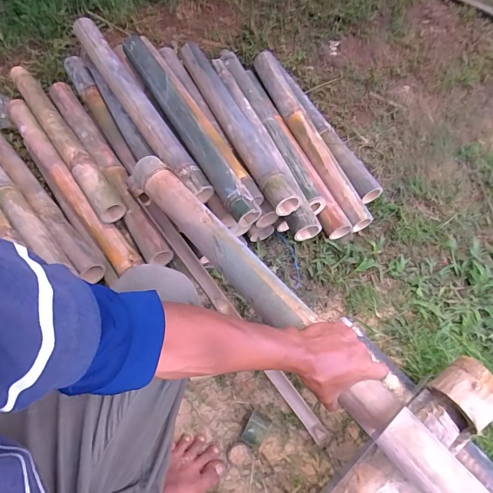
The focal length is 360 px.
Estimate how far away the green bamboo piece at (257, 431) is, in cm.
67.2
